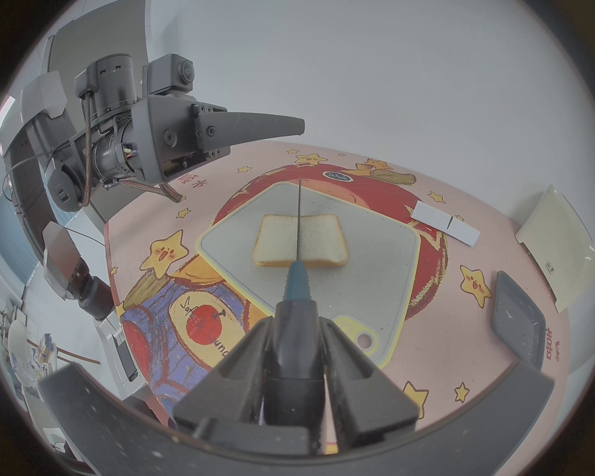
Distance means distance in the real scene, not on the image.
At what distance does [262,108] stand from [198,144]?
0.498 m

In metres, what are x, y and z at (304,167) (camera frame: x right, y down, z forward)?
(0.016, -0.155, 0.335)

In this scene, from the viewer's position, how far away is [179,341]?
0.114m

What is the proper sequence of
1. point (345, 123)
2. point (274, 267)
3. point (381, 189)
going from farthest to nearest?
point (345, 123)
point (381, 189)
point (274, 267)

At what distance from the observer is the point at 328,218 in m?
0.198

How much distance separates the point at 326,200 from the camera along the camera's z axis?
0.242 metres

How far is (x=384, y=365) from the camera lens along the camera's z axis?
9.5cm

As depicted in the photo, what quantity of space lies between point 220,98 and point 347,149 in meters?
0.547

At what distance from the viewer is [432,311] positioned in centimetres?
12.1

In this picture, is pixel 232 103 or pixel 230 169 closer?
pixel 230 169

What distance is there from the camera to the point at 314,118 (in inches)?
14.95

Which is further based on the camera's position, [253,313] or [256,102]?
[256,102]

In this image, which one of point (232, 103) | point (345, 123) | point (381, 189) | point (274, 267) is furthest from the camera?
point (232, 103)

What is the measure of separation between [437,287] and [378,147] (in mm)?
353

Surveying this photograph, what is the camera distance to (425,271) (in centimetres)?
15.2

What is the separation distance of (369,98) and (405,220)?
0.986ft

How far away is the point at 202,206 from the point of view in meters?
0.255

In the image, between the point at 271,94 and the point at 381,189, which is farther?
the point at 271,94

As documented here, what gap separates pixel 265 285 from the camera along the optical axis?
0.496 feet

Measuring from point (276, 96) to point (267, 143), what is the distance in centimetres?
15.2

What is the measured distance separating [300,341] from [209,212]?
24.6cm

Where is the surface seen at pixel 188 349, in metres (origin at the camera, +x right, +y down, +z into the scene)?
(-0.098, 0.101, 0.110)

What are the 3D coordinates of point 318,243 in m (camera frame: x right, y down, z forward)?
(0.023, 0.006, 0.173)
